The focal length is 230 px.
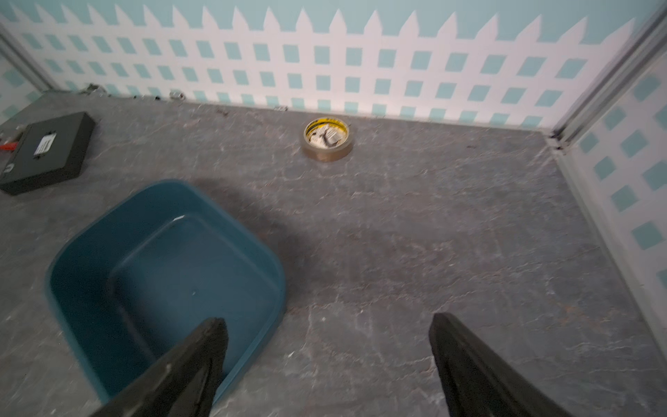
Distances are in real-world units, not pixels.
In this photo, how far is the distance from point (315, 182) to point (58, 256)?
0.320 m

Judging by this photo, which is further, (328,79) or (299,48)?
(328,79)

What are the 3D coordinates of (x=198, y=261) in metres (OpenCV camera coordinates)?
(-0.177, 0.075, 0.316)

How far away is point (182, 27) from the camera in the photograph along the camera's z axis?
45.3 centimetres

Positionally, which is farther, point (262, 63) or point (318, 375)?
point (262, 63)

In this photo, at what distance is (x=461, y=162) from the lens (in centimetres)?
40.9

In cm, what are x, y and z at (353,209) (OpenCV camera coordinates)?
(3.8, 1.1, 35.8)

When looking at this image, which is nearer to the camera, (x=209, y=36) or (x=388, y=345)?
(x=388, y=345)

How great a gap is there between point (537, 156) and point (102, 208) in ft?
2.431

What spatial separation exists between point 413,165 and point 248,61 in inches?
15.12

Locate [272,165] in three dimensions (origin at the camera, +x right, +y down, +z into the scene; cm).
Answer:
(-10.0, -6.1, 41.5)

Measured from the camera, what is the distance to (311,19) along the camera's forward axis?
1.343 ft

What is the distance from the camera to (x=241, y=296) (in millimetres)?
287

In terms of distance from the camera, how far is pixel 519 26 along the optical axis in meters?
0.369

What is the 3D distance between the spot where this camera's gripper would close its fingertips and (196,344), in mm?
49

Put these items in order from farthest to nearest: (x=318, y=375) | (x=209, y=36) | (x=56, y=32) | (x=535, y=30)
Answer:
(x=56, y=32), (x=209, y=36), (x=535, y=30), (x=318, y=375)

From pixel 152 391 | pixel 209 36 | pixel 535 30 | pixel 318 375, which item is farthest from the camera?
pixel 209 36

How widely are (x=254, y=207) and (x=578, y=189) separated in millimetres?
535

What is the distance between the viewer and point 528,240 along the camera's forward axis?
32.2 centimetres

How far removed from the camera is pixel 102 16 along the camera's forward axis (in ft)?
1.511

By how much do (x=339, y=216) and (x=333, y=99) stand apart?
281 millimetres

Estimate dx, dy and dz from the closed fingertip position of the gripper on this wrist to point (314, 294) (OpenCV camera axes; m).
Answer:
(-0.018, 0.056, 0.192)

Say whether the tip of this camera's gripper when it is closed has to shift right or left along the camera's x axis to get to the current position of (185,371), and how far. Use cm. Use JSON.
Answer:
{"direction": "left", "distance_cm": 4.7}

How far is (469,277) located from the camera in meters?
0.296

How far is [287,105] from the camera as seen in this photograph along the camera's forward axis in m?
0.542

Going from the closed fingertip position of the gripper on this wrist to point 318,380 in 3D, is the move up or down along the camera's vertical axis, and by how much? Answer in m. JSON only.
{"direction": "down", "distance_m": 0.122}

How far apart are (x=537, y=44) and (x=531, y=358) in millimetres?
437
